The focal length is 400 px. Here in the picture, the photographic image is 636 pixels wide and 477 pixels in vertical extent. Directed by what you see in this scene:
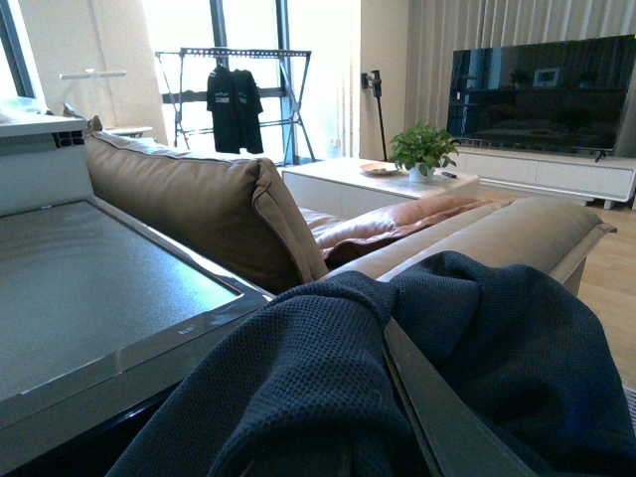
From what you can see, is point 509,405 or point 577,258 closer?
point 509,405

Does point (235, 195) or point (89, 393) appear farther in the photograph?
point (235, 195)

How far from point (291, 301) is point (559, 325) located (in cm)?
8.0

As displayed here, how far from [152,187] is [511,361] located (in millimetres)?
785

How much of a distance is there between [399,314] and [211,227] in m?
0.605

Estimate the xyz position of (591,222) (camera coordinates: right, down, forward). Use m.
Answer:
(0.725, -0.058, 1.038)

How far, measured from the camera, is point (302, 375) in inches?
2.52

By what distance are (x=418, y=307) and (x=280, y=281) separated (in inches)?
24.47

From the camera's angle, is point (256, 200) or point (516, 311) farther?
point (256, 200)

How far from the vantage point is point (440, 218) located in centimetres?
105.5

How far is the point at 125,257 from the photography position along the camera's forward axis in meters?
0.398

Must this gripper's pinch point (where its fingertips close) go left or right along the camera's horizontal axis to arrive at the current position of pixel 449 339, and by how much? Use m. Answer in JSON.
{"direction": "right", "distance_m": 0.024}

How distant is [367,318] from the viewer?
0.079 metres

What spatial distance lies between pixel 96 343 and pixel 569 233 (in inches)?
38.53

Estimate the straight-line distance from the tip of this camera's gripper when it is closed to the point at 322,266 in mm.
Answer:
675

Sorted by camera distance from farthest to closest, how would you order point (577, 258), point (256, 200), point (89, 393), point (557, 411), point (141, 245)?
point (577, 258) → point (256, 200) → point (141, 245) → point (89, 393) → point (557, 411)

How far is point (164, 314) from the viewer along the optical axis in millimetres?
291

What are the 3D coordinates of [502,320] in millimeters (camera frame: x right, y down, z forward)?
(51, 21, 110)

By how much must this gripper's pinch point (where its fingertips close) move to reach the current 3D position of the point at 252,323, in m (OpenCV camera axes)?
(-0.023, -0.003, -0.024)

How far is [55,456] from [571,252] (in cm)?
98.5

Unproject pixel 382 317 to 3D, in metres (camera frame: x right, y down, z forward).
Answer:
(0.013, 0.015, 0.082)

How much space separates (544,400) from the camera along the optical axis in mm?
100

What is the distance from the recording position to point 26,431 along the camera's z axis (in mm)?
191

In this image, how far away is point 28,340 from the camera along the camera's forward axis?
26.8 centimetres

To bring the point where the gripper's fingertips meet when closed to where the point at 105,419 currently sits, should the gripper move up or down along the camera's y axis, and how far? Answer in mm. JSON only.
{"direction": "down", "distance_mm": 71}

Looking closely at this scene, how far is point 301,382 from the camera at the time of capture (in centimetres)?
6.3

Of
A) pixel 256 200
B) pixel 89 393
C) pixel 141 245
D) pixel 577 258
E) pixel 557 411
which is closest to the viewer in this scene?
pixel 557 411
